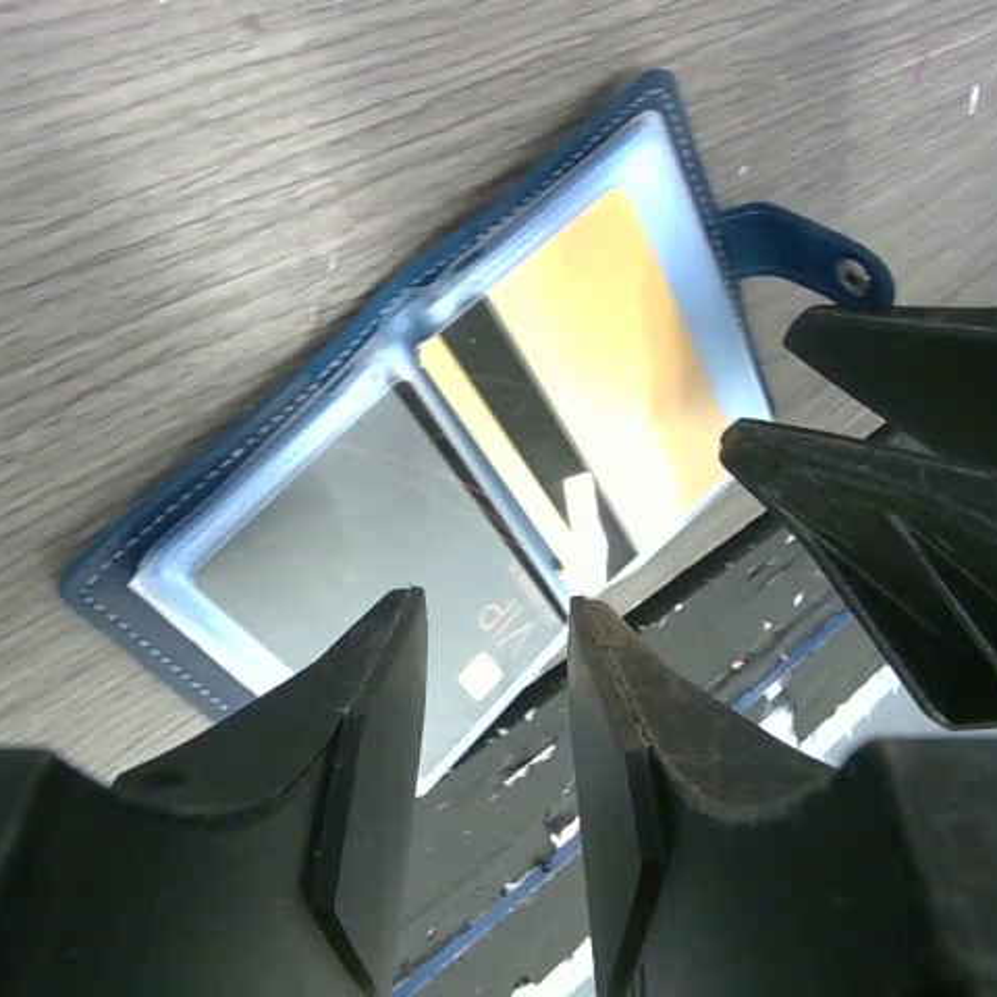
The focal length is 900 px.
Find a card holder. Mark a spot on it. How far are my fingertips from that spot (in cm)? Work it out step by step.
Where the fingertips would meet: at (489, 612), depth ≈ 14.9 cm
Card holder: at (474, 462), depth ≈ 18.5 cm
Forward = object depth - fingertip depth = 18.5 - 14.9 = 3.6 cm
Right of the fingertips ≈ -0.4 cm
Down from the fingertips ≈ -2.6 cm
Straight-line distance = sqrt(forward^2 + right^2 + down^2) = sqrt(3.6^2 + (-0.4)^2 + (-2.6)^2) = 4.5 cm
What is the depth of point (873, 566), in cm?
19.0
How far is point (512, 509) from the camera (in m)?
0.196
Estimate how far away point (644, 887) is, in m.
0.066
